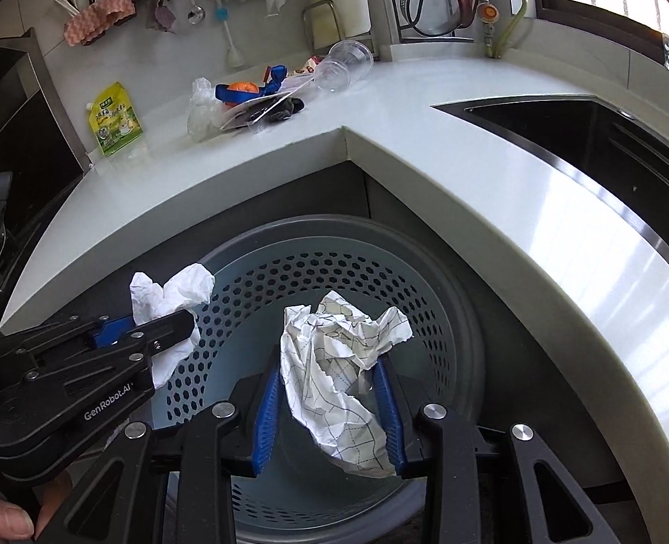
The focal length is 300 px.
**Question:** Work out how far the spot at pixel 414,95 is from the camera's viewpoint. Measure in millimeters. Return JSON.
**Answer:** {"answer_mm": 292}

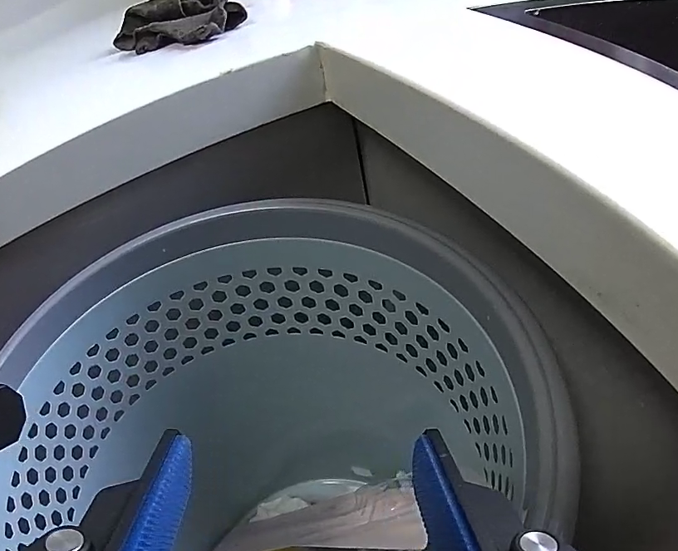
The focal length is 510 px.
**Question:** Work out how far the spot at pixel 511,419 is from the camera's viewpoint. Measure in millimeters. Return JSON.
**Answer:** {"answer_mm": 182}

